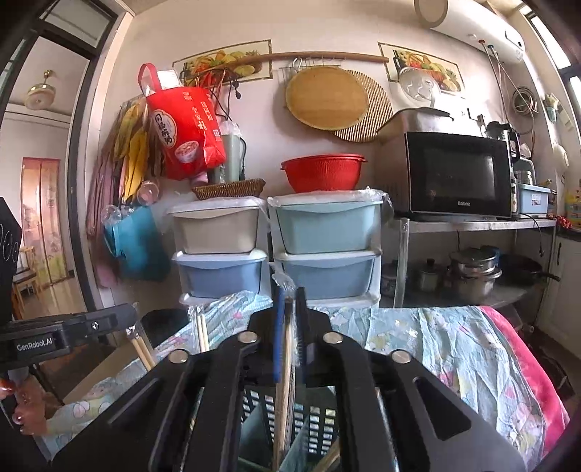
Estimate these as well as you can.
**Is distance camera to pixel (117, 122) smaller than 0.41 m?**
no

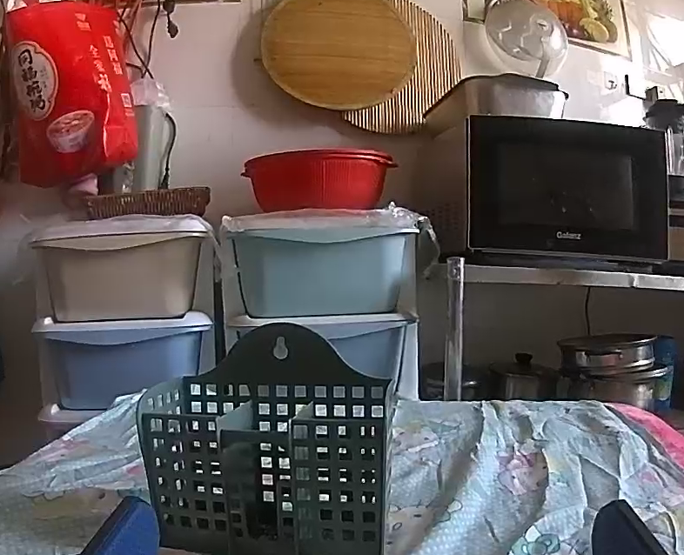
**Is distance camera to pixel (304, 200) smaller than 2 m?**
yes

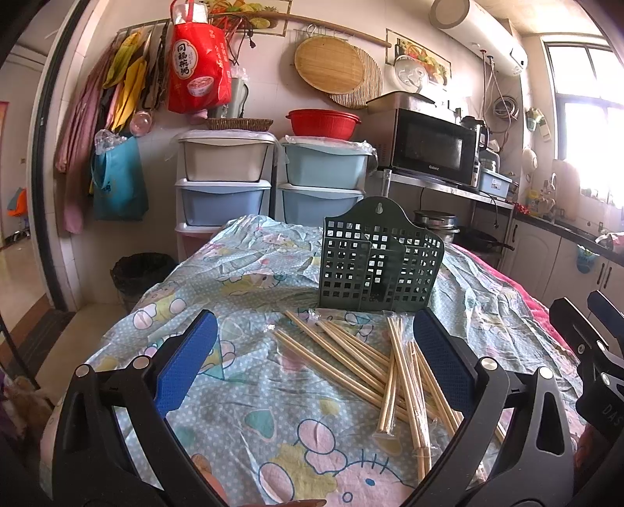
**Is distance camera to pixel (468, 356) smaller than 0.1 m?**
yes

